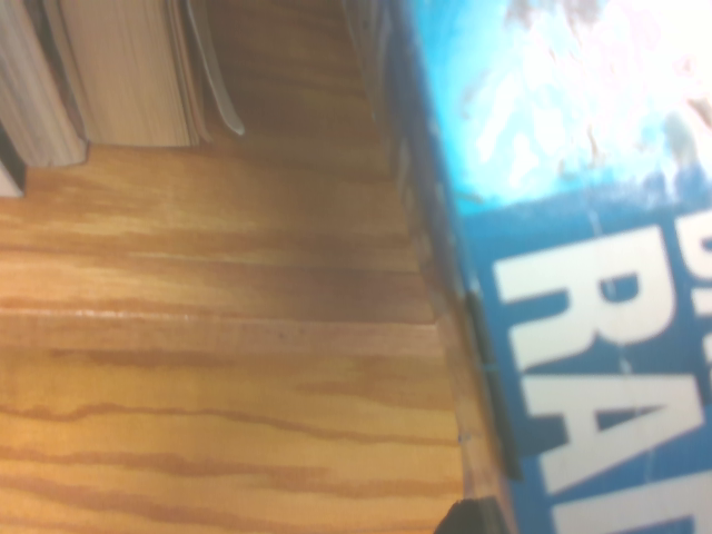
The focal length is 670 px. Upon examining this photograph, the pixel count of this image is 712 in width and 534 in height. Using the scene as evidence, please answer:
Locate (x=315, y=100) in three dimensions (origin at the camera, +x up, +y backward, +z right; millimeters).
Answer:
(55, -232, -14)

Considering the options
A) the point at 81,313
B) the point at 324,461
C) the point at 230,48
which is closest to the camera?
the point at 81,313

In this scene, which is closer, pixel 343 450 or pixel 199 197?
pixel 199 197

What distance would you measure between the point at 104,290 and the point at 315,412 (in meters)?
0.365

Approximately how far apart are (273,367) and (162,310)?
36.2cm

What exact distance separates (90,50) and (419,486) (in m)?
0.424

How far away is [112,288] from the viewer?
0.173 m

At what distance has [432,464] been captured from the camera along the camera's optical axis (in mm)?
526

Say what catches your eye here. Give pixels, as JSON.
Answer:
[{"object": "cover", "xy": [580, 223]}]

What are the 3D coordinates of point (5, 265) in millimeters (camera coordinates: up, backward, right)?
(-1, -168, -87)

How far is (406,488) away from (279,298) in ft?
1.198

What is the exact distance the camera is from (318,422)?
0.516 metres

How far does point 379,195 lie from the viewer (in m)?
0.219

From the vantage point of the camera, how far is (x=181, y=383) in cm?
50.0

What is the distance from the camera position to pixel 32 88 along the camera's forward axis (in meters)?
0.168

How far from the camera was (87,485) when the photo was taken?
444mm

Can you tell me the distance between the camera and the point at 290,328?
18.6cm

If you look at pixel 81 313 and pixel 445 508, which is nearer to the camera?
pixel 81 313
